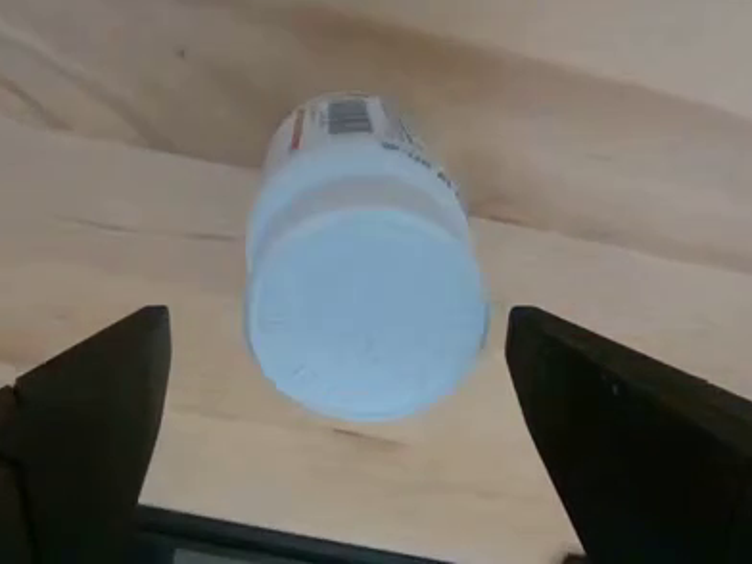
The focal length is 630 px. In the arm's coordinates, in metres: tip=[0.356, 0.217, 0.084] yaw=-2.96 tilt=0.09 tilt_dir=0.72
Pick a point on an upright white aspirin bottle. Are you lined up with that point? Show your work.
Upright white aspirin bottle: at (365, 275)
Where the gripper would land: (344, 325)
Offset right in the picture ≈ 0.003 m
Offset up in the picture ≈ 0.010 m
Picture right, in the arm's axes = (cos(yaw), sin(yaw)) = (cos(-2.96), sin(-2.96)) = (-0.984, -0.181)
Picture up, in the arm's axes = (-sin(yaw), cos(yaw)) = (0.181, -0.984)
Move = offset right × picture right + offset up × picture up = 0.003 × (-0.984, -0.181) + 0.010 × (0.181, -0.984) = (-0.001, -0.010) m
Target = tip + move = (0.356, 0.217) + (-0.001, -0.010) = (0.355, 0.207) m
Length of the move = √((-0.001)² + (-0.010)²) = 0.010 m
Lined up (within 0.02 m)? 0.010 < 0.02, so yes
